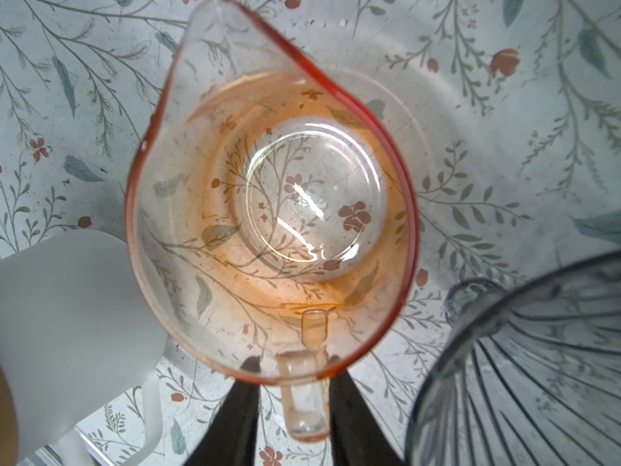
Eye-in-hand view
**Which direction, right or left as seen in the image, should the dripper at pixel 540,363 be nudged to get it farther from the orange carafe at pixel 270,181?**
Right.

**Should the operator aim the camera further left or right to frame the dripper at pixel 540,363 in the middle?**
Right.

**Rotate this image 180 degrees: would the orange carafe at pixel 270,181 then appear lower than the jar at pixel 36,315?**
Yes.

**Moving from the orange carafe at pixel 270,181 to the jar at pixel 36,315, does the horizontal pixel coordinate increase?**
No.

